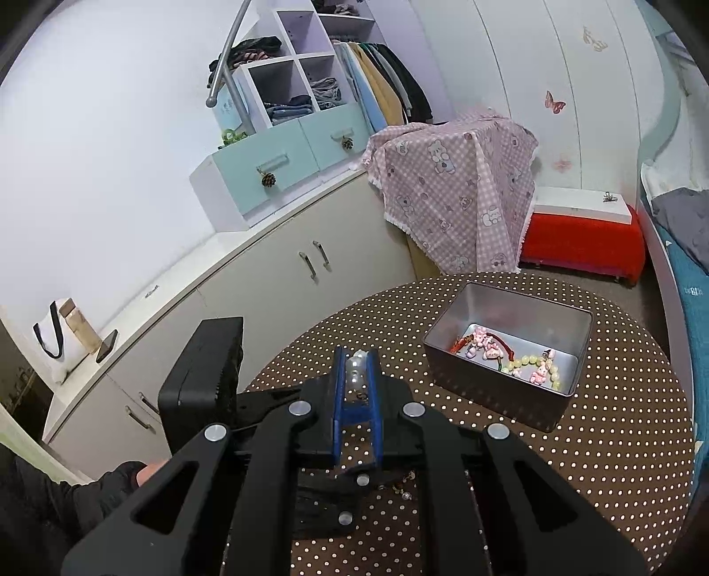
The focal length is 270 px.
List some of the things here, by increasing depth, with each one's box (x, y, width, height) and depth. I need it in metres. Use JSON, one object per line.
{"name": "gray plastic box", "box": [423, 282, 170, 150], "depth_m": 0.240}
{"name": "pink checkered cloth", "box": [361, 114, 177, 159], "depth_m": 0.876}
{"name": "folded jeans", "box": [288, 95, 24, 11], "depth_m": 0.889}
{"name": "folded jeans", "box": [310, 77, 28, 13], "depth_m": 0.982}
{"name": "folded jeans", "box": [314, 88, 27, 11], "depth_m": 1.027}
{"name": "hanging jacket", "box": [375, 44, 57, 78], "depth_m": 1.218}

